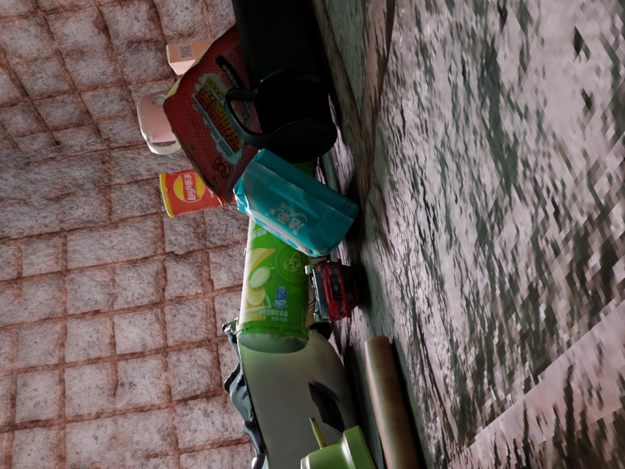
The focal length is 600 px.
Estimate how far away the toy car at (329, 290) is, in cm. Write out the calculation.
Edges: (326, 260), (338, 320)
Actual size parallel to the image plane: about 5.5 cm
Size in pixels = sqrt((338 - 326)^2 + (320 - 260)^2) = 61 px
Depth = focal length * actual size / size in pixels = 600 * 5.5 / 61 = 54.1 cm
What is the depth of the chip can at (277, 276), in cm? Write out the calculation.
Edges: (267, 230), (251, 350)
Actual size parallel to the image plane: about 12.5 cm
Size in pixels = sqrt((267 - 251)^2 + (350 - 230)^2) = 121 px
Depth = focal length * actual size / size in pixels = 600 * 12.5 / 121 = 62.0 cm
